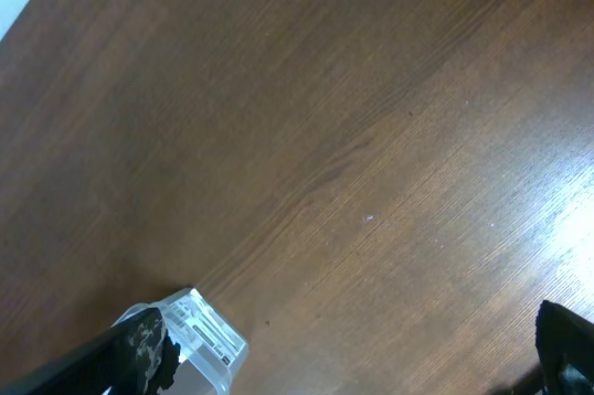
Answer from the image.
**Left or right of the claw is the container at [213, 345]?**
That's left.

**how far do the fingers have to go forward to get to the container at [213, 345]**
207 millimetres forward.

